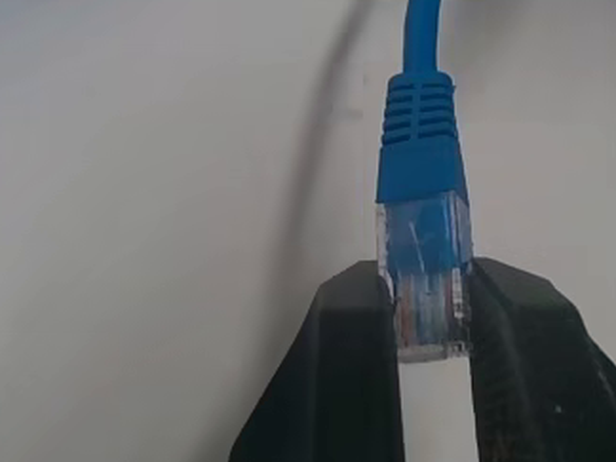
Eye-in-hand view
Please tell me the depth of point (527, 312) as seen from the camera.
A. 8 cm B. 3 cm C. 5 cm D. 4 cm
A
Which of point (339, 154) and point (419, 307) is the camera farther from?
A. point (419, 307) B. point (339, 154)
B
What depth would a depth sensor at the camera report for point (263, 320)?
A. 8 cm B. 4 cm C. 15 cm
C
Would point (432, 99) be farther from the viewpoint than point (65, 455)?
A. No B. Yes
A
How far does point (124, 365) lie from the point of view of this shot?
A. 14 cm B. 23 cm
A
